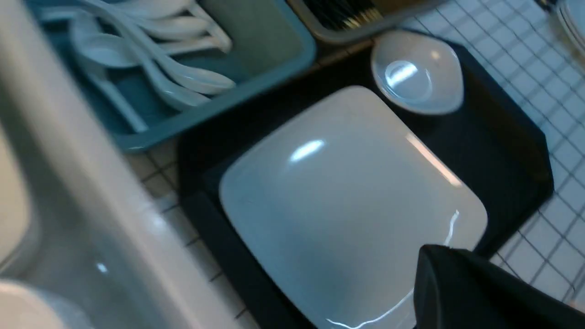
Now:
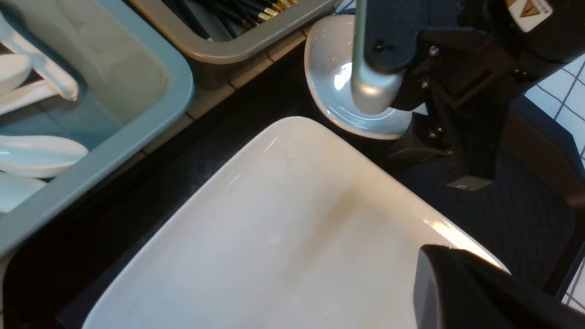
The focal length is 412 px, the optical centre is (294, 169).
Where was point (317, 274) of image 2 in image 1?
[360, 185]
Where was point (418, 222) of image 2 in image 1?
[429, 169]
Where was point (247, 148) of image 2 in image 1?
[328, 101]
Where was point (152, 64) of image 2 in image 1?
[290, 36]
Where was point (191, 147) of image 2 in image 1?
[291, 95]
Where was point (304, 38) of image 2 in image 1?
[372, 43]
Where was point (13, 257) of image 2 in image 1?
[188, 135]
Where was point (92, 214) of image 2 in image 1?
[232, 121]
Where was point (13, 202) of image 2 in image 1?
[193, 103]
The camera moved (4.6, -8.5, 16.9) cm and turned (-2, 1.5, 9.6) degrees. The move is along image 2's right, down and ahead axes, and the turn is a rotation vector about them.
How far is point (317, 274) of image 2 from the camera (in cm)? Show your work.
In image 1: (360, 185)
Lens distortion: small
With the camera's turn undone = (360, 185) rotated by (2, -1.5, -9.6) degrees = (350, 160)
Disparity in y = 160 - 274 = -114 px
Pixels from centre = 160 - 169 = -9 px
Depth = (focal length * move down - pixels from centre * move ahead) / disparity = (412 * (-8.5) - (-9) * 16.9) / (-114) = (-3502 - (-152.1)) / (-114) = -3349.9 / (-114) = 29.4 cm
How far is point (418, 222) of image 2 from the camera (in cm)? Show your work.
In image 1: (429, 169)
Lens distortion: small
With the camera's turn undone = (429, 169) rotated by (2, -1.5, -9.6) degrees = (414, 133)
Disparity in y = 133 - 222 = -89 px
Pixels from centre = 133 - 169 = -36 px
Depth = (focal length * move down - pixels from centre * move ahead) / disparity = (412 * (-8.5) - (-36) * 16.9) / (-89) = (-3502 - (-608.4)) / (-89) = -2893.6 / (-89) = 32.5 cm
